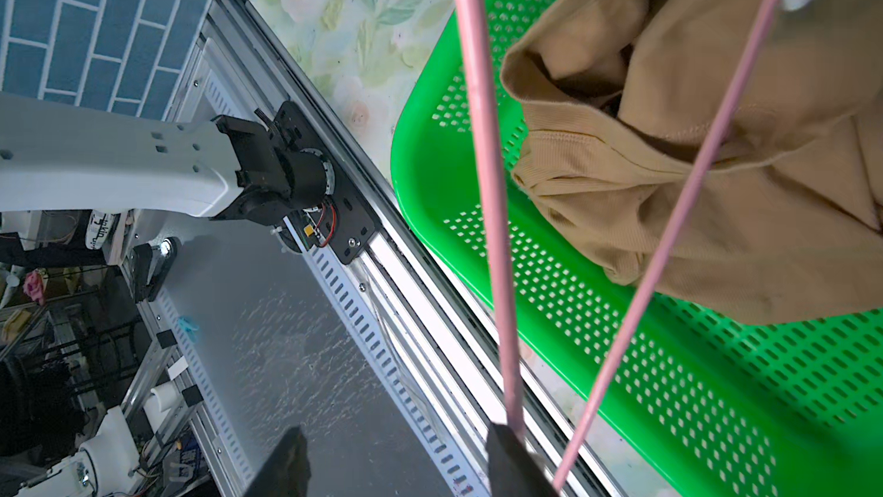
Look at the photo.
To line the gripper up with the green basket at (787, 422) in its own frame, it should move 260 millimeters right and 139 millimeters down.
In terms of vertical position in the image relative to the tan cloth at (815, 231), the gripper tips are further down.
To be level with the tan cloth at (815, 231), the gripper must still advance 135 millimeters.
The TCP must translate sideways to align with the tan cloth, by 238 millimeters right.
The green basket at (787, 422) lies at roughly 258 millimeters from the camera.
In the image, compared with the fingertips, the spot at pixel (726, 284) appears higher.
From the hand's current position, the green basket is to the right.
